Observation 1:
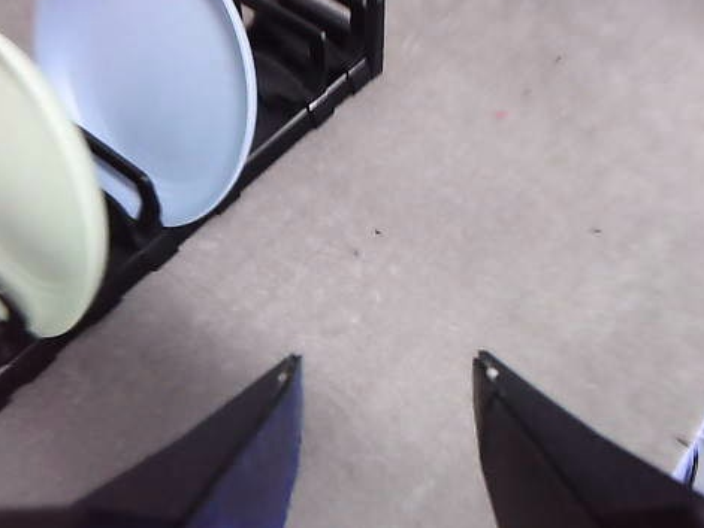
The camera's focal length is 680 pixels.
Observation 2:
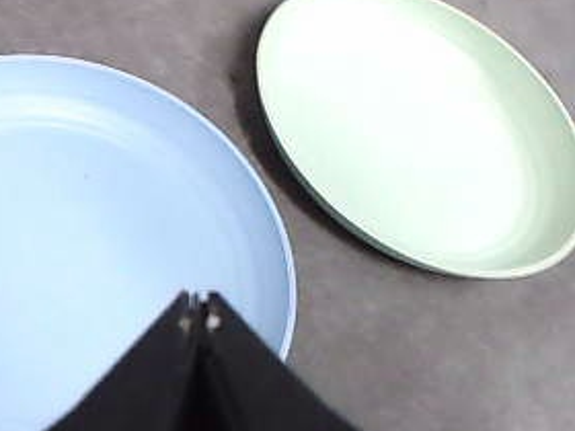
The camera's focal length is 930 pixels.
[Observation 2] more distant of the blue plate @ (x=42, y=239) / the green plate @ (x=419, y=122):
the green plate
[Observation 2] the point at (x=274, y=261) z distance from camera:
42 cm
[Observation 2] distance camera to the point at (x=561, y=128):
56 cm
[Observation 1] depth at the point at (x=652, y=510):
6 cm
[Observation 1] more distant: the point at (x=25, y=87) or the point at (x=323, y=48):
the point at (x=323, y=48)
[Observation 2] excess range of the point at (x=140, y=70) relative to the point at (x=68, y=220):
7 cm
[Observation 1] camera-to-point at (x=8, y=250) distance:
46 cm
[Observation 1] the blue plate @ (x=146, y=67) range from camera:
47 cm
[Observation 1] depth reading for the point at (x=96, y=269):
38 cm
